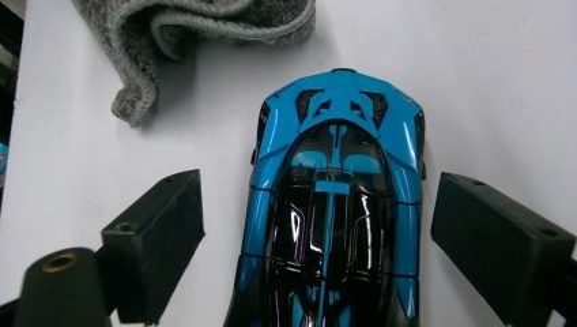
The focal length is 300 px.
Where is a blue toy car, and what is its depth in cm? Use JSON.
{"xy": [327, 269], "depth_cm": 9.4}
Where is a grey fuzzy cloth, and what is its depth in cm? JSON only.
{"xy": [140, 29], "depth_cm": 12.6}
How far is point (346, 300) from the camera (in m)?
0.093
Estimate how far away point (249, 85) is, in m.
0.160
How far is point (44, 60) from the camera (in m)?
0.187
